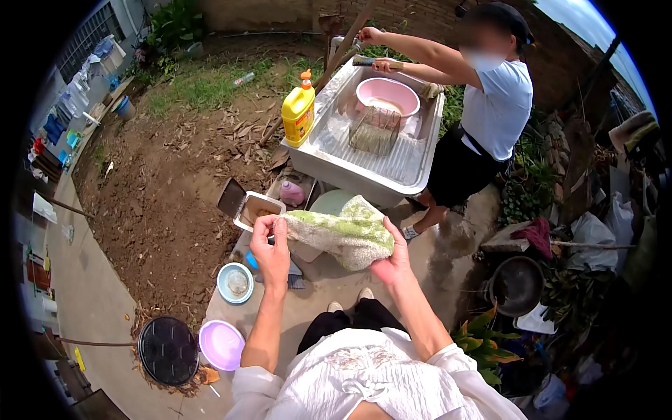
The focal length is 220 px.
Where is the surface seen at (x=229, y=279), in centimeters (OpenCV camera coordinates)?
(-79.5, 39.2, 130.7)

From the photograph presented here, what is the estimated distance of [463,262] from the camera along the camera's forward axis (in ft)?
5.00

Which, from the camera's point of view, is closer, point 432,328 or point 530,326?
point 432,328

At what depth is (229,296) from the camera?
123.3cm

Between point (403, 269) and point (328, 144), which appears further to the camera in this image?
point (328, 144)

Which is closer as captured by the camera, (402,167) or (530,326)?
(402,167)

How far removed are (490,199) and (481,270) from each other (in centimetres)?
70.4

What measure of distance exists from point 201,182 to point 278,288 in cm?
173.8

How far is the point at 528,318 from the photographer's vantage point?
1042 millimetres

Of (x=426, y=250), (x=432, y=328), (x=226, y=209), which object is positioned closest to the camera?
(x=432, y=328)

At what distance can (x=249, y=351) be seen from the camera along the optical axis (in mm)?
315

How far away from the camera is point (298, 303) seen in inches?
55.09

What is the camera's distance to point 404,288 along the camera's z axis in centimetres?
36.7

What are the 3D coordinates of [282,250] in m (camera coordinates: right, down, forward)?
(-0.101, 0.043, 0.335)

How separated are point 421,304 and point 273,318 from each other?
26.5 cm

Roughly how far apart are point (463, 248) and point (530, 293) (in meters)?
0.70

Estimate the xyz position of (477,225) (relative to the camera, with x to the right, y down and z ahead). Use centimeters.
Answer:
(117.3, 2.1, 165.1)

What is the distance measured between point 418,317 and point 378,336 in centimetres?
10.2

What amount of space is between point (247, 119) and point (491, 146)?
208.9cm

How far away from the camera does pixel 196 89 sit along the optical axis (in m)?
1.88

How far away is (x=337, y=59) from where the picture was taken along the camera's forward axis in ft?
2.37

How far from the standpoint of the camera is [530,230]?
1.09 meters

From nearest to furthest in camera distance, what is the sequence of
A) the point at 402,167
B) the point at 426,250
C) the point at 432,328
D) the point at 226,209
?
the point at 432,328 < the point at 402,167 < the point at 226,209 < the point at 426,250
